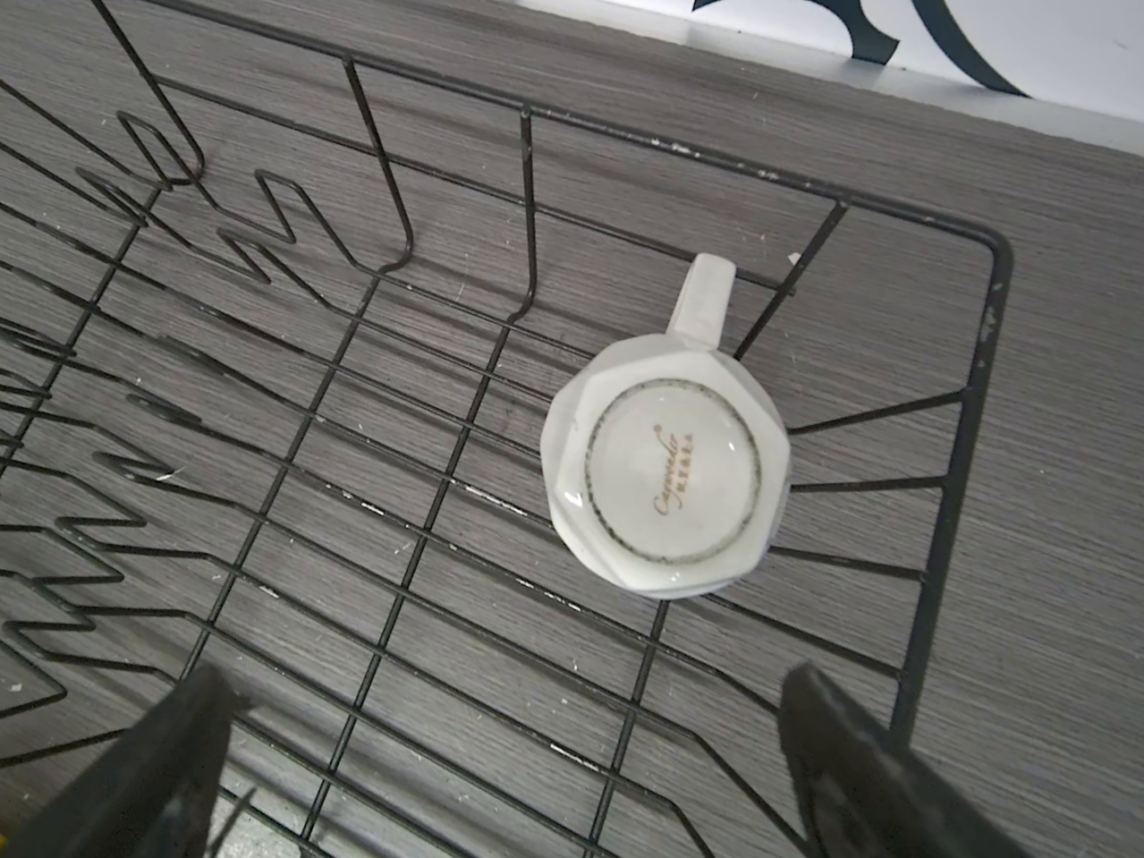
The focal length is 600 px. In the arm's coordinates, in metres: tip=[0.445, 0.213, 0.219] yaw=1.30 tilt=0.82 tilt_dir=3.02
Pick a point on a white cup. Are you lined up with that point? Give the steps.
White cup: at (663, 434)
Spot straight below the gripper: (569, 618)
Gap right in the picture ≈ 0.035 m
Gap up in the picture ≈ 0.051 m
Picture right, in the arm's axes = (cos(yaw), sin(yaw)) = (cos(1.30), sin(1.30)) = (0.267, 0.964)
Picture up, in the arm's axes = (-sin(yaw), cos(yaw)) = (-0.964, 0.267)
Move = gap right × picture right + gap up × picture up = 0.035 × (0.267, 0.964) + 0.051 × (-0.964, 0.267) = (-0.040, 0.047) m
Goal = tip + move = (0.445, 0.213) + (-0.040, 0.047) = (0.405, 0.260) m
Distance to move = √((-0.040)² + 0.047²) = 0.062 m
Lined up (within 0.02 m)? 0.062 ≥ 0.02, so no
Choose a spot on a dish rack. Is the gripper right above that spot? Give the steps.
Dish rack: at (120, 394)
Spot straight below the gripper: (569, 618)
Gap right in the picture ≈ -0.250 m
Gap up in the picture ≈ 0.110 m
Picture right, in the arm's axes = (cos(yaw), sin(yaw)) = (cos(1.30), sin(1.30)) = (0.267, 0.964)
Picture up, in the arm's axes = (-sin(yaw), cos(yaw)) = (-0.964, 0.267)
Move = gap right × picture right + gap up × picture up = -0.250 × (0.267, 0.964) + 0.110 × (-0.964, 0.267) = (-0.173, -0.212) m
Goal = tip + move = (0.445, 0.213) + (-0.173, -0.212) = (0.272, 0.001) m
Distance to move = √((-0.173)² + (-0.212)²) = 0.274 m
Lined up (within 0.02 m)? 0.274 ≥ 0.02, so no
